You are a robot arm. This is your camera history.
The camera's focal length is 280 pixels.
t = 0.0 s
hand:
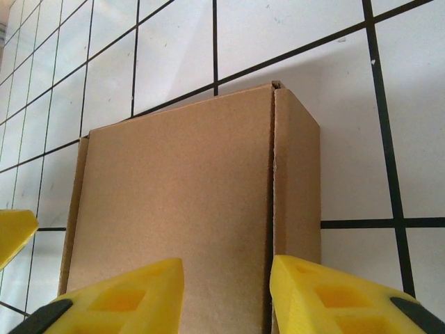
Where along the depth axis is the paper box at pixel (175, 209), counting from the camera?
From the lens, the paper box at pixel (175, 209) is about 13.1 centimeters away.
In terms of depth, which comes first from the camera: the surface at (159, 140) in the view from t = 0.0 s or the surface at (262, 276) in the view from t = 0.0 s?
Of the surface at (159, 140) in the view from t = 0.0 s and the surface at (262, 276) in the view from t = 0.0 s, the shallower in depth is the surface at (262, 276) in the view from t = 0.0 s.
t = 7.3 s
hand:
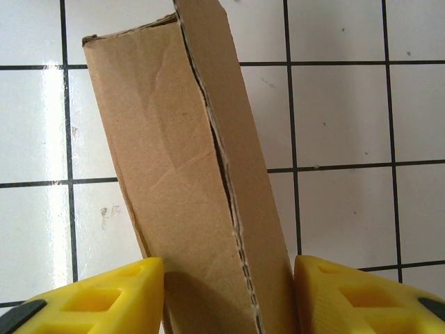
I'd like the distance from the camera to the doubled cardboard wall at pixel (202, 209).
The camera sees the doubled cardboard wall at pixel (202, 209) at a depth of 8.9 centimeters.
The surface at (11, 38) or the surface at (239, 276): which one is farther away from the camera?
For the surface at (11, 38) versus the surface at (239, 276), the deeper object is the surface at (11, 38).
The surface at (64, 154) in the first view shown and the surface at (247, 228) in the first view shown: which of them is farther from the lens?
Between the surface at (64, 154) in the first view shown and the surface at (247, 228) in the first view shown, the more distant from the lens is the surface at (64, 154) in the first view shown.
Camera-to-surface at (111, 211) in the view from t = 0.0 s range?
The depth at the surface at (111, 211) in the view from t = 0.0 s is 15.9 centimeters.
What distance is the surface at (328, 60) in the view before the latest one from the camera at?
The picture puts the surface at (328, 60) in the view before the latest one at a depth of 14.9 centimeters.
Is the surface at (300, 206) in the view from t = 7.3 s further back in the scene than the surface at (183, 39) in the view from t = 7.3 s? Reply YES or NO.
YES
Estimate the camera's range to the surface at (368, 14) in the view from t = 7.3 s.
The depth of the surface at (368, 14) in the view from t = 7.3 s is 26.6 centimeters.
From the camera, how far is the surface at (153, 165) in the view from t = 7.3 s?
From the lens, the surface at (153, 165) in the view from t = 7.3 s is about 9.2 centimeters away.
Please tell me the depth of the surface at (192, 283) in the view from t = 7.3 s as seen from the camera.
The surface at (192, 283) in the view from t = 7.3 s sits 9.1 centimeters from the camera.
